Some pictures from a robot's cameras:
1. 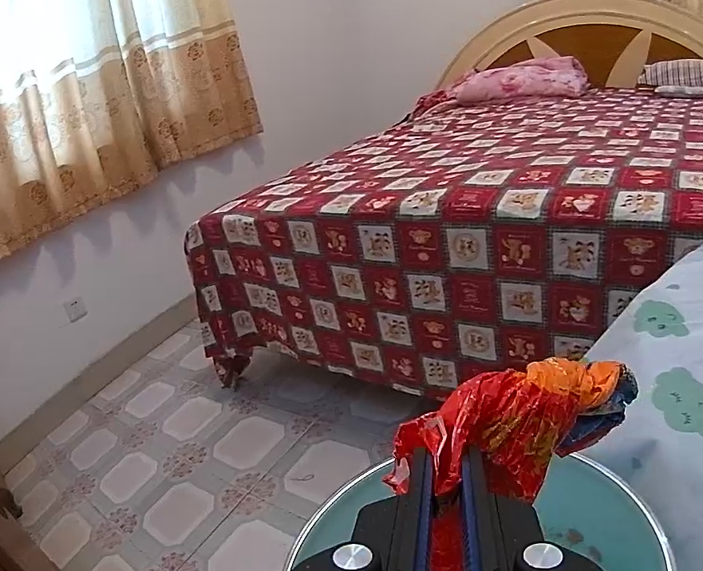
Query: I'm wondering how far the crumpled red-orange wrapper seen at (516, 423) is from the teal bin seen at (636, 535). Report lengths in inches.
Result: 7
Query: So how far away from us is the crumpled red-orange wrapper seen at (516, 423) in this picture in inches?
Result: 5
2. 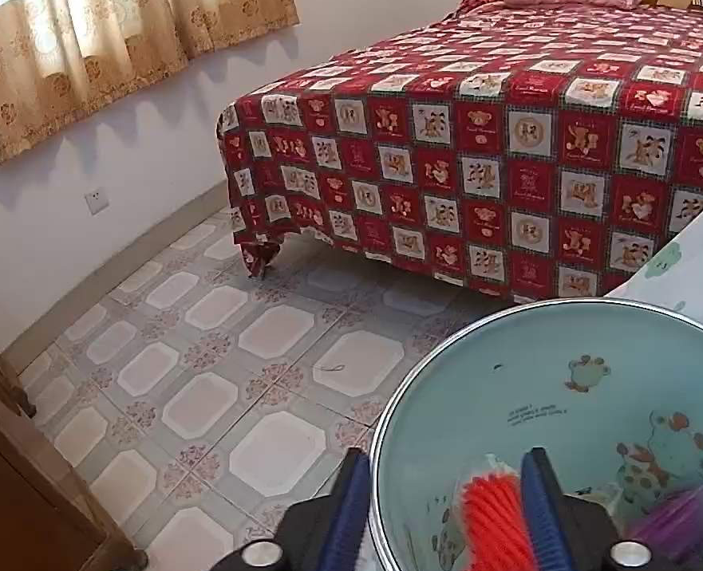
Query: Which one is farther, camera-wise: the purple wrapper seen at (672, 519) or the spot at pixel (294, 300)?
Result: spot at pixel (294, 300)
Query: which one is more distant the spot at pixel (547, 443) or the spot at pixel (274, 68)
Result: spot at pixel (274, 68)
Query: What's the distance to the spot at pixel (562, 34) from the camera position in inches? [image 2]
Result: 46
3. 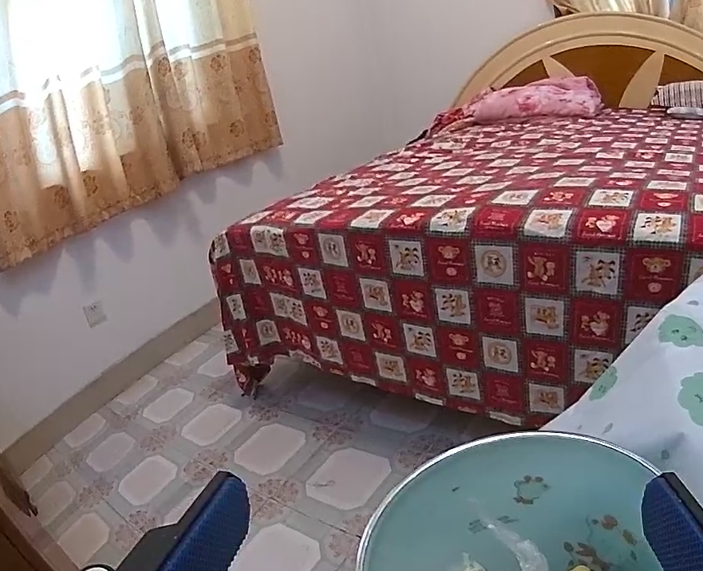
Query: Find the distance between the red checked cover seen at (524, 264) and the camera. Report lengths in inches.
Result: 33
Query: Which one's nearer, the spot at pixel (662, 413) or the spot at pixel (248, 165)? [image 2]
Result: spot at pixel (662, 413)
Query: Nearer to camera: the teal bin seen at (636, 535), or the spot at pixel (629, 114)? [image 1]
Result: teal bin seen at (636, 535)
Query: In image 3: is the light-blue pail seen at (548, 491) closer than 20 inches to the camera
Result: yes
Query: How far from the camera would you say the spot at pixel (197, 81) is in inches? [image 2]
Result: 79
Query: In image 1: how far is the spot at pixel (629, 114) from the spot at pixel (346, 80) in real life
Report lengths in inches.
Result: 77
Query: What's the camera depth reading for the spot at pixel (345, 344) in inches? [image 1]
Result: 46
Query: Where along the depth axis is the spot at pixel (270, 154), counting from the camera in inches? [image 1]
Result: 102
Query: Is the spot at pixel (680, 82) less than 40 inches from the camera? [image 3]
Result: no
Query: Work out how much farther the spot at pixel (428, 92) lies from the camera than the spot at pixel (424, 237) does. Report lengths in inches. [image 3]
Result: 79
